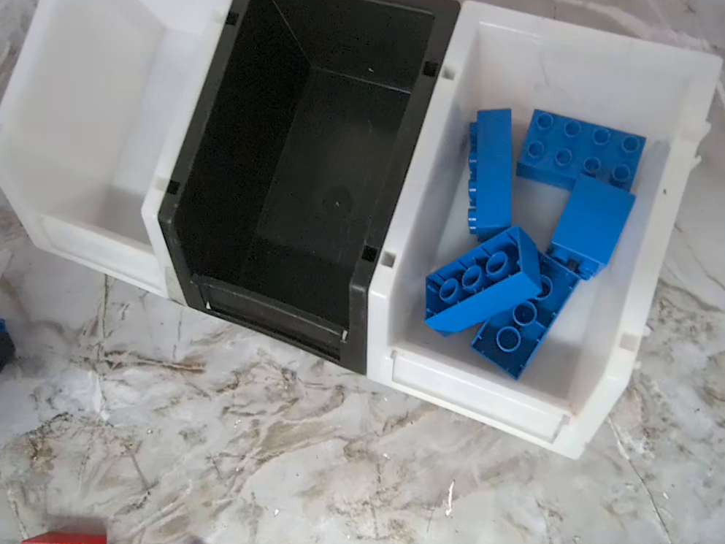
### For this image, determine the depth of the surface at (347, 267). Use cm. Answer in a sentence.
The depth of the surface at (347, 267) is 32 centimeters.

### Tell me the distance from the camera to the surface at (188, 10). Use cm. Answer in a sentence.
By my estimate, the surface at (188, 10) is 35 centimeters from the camera.

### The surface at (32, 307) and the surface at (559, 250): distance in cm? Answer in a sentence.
The straight-line distance between the surface at (32, 307) and the surface at (559, 250) is 37 centimeters.

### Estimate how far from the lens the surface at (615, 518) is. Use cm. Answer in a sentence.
Measured from the camera, the surface at (615, 518) is 25 centimeters away.

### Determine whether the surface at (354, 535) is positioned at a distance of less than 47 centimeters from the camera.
yep

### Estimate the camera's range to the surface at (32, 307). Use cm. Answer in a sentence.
The range from the camera to the surface at (32, 307) is 38 centimeters.

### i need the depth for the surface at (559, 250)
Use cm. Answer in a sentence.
The camera sees the surface at (559, 250) at a depth of 26 centimeters.

